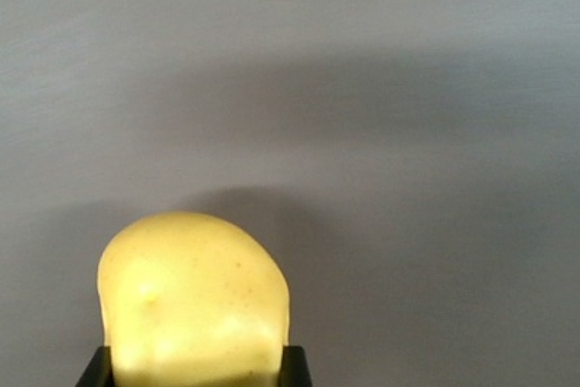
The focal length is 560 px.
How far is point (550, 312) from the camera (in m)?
0.22
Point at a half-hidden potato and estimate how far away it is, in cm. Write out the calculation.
Location: (192, 335)
Edge pixels: (113, 371), (280, 371)
Span in the image = 280 - 113 = 167 px
Actual span ≈ 4.4 cm
Distance = focal length * actual span / span in the image = 560 * 4.4 / 167 = 14.8 cm
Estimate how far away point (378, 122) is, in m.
0.20
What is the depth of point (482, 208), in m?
0.21
